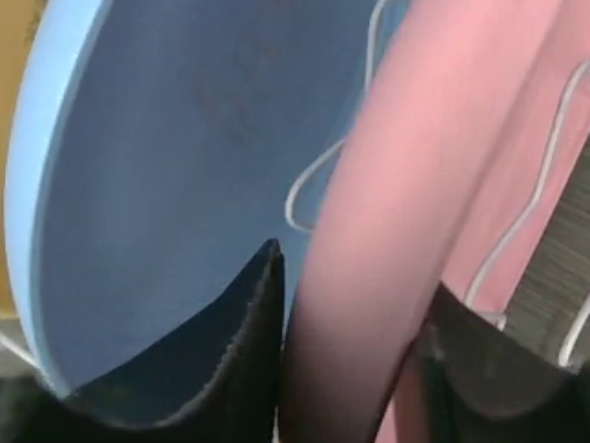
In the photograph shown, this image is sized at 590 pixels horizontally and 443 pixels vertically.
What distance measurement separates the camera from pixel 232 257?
21.1 centimetres

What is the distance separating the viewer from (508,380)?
0.256 feet

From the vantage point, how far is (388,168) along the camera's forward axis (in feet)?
0.299

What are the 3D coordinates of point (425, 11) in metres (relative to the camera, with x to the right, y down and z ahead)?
(0.017, -0.027, 0.091)

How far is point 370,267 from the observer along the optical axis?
9.5 centimetres

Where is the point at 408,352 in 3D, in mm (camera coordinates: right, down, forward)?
(15, 18, 96)

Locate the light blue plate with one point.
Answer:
[210,44]

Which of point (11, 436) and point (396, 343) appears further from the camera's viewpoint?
point (396, 343)

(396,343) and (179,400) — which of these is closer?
(179,400)

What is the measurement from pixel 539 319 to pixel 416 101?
0.682ft

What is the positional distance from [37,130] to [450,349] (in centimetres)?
8.0

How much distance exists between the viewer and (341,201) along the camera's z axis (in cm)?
9.7

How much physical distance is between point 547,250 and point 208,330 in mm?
206

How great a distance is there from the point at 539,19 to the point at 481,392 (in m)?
0.045

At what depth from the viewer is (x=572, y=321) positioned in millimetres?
269

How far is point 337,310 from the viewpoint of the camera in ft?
0.325

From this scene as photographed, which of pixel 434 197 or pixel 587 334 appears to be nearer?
pixel 434 197

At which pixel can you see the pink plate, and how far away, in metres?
[501, 99], 0.085 metres

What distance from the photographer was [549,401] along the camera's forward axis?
0.041 m
